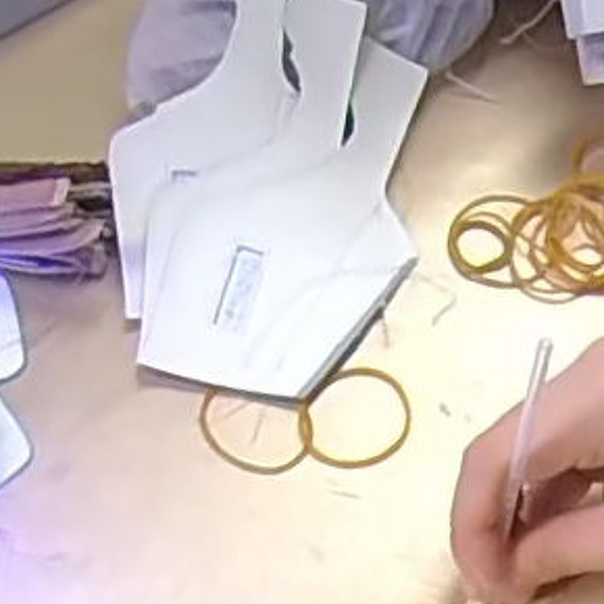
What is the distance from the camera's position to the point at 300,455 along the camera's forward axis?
419mm

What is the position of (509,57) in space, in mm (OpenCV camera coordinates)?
(89, -104, 511)

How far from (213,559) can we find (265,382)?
0.069m

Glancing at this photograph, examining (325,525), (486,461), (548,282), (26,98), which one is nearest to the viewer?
(486,461)

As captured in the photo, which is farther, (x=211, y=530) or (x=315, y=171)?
(x=315, y=171)

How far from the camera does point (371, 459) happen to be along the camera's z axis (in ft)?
1.360

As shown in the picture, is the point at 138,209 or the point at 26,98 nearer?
the point at 138,209

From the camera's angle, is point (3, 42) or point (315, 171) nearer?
point (315, 171)

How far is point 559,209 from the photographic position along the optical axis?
1.533ft

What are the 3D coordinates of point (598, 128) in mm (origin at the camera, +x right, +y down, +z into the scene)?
(124, -72, 490)

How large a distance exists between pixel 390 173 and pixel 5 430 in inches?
7.18

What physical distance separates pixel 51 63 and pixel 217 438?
7.99 inches

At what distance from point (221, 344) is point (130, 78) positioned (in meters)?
0.126

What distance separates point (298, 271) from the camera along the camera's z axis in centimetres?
45.4

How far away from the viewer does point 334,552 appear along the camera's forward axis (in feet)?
1.306

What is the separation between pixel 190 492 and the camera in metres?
0.415

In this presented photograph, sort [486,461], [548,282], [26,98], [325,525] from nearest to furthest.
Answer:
[486,461] < [325,525] < [548,282] < [26,98]

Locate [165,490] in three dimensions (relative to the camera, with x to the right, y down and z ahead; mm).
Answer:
(-49, 68, 416)

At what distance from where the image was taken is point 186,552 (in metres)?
0.403

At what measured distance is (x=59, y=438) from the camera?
16.79 inches

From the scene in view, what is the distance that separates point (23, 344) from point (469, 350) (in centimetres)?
16.9

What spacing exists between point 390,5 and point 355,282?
4.76 inches

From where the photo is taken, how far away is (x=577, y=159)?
0.483 meters
